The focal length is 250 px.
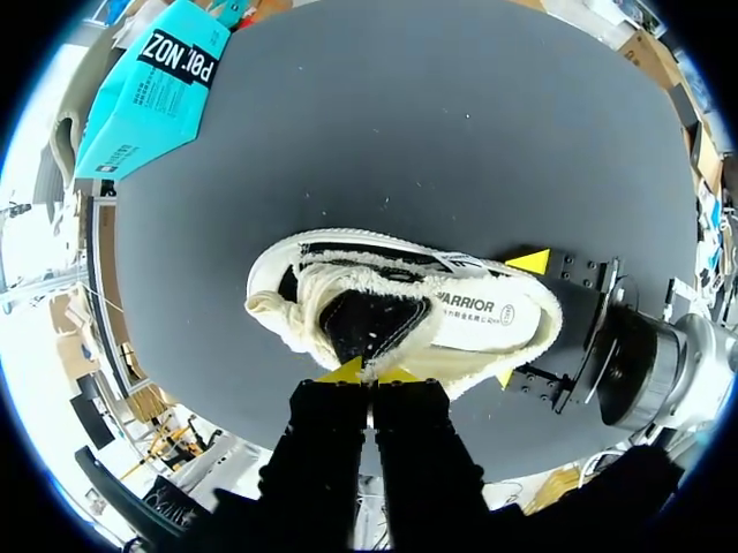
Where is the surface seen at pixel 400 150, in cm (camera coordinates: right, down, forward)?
(2.5, -10.4, 19.3)

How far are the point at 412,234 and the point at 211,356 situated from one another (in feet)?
1.03

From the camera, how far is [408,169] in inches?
7.65

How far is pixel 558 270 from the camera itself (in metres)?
0.14

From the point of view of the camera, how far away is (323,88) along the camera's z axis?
0.644 ft

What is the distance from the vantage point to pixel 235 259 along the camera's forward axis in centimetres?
24.2

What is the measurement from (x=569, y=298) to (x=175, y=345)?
545 millimetres

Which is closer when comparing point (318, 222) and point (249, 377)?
point (318, 222)

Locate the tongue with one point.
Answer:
(367,323)

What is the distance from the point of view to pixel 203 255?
253 millimetres

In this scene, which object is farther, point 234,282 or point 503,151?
point 234,282

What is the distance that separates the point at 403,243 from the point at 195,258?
26.3cm

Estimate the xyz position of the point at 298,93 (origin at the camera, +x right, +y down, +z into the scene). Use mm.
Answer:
(-78, -189, 202)

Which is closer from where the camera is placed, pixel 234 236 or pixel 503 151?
pixel 503 151

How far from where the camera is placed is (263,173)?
22.1 centimetres

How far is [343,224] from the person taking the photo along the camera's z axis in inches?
8.35

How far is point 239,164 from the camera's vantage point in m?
0.23

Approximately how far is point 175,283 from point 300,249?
0.839 ft
